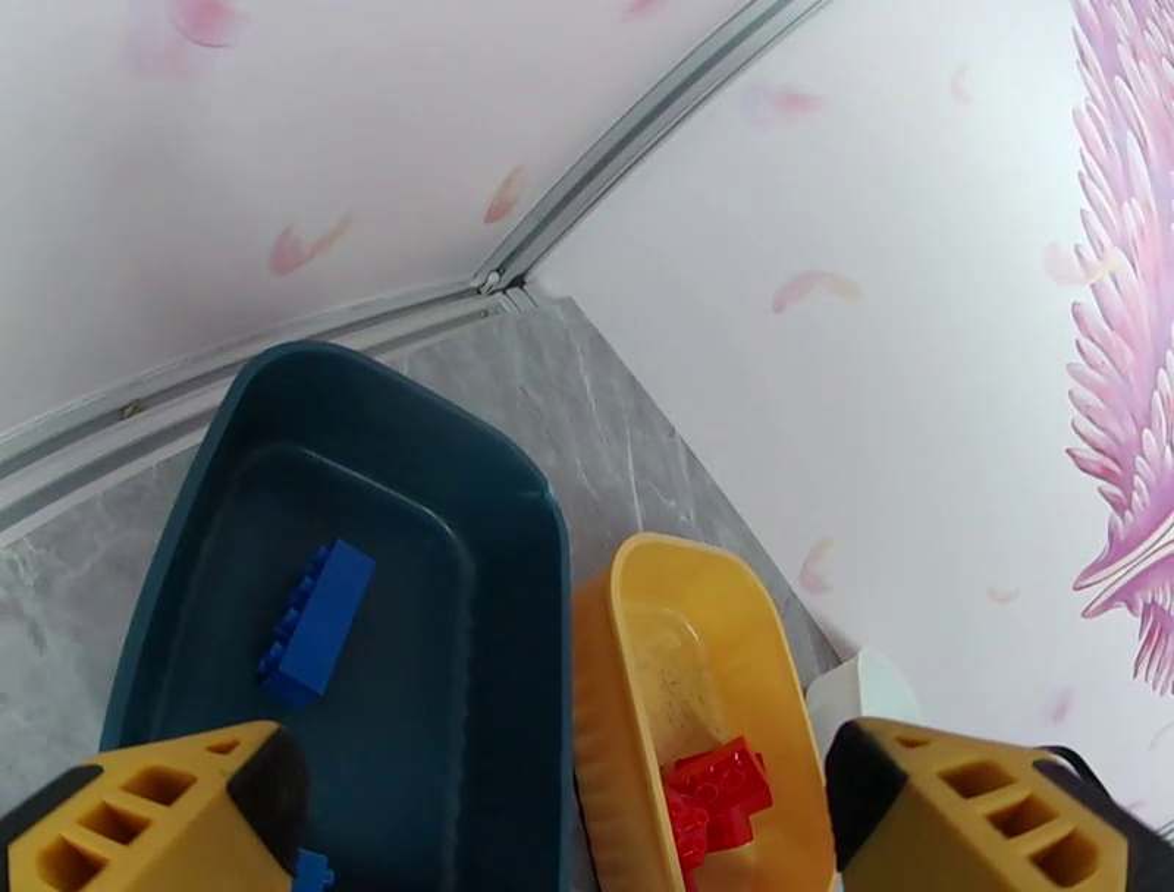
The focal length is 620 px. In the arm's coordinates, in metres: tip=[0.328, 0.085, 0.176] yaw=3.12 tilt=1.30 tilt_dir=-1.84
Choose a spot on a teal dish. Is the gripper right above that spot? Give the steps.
Teal dish: pixel (485, 589)
Where the gripper would land: (282, 810)
Gap right in the image ≈ 0.078 m
Gap up in the image ≈ 0.129 m
Image right, in the arm's axes = (cos(yaw), sin(yaw)) = (cos(3.12), sin(3.12)) = (-1.000, 0.022)
Image up, in the arm's axes = (-sin(yaw), cos(yaw)) = (-0.022, -1.000)
Move = gap right * image right + gap up * image up = 0.078 * (-1.000, 0.022) + 0.129 * (-0.022, -1.000) = (-0.081, -0.127) m
New position = tip + move = (0.328, 0.085) + (-0.081, -0.127) = (0.247, -0.042) m
Distance to move = sqrt((-0.081)^2 + (-0.127)^2) = 0.151 m
Lined up (within 0.02 m)? 0.151 >= 0.02, so no
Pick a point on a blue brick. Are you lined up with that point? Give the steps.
Blue brick: pixel (317, 622)
Where the gripper would land: (282, 810)
Gap right in the image ≈ -0.008 m, ignoring height (the point only appears right of the landing spot because of the viewpoint)
Gap up in the image ≈ 0.071 m
Image right, in the arm's axes = (cos(yaw), sin(yaw)) = (cos(3.12), sin(3.12)) = (-1.000, 0.022)
Image up, in the arm's axes = (-sin(yaw), cos(yaw)) = (-0.022, -1.000)
Move = gap right * image right + gap up * image up = -0.008 * (-1.000, 0.022) + 0.071 * (-0.022, -1.000) = (0.006, -0.071) m
New position = tip + move = (0.328, 0.085) + (0.006, -0.071) = (0.334, 0.014) m
Distance to move = sqrt(0.006^2 + (-0.071)^2) = 0.071 m
Lined up (within 0.02 m)? 0.071 >= 0.02, so no
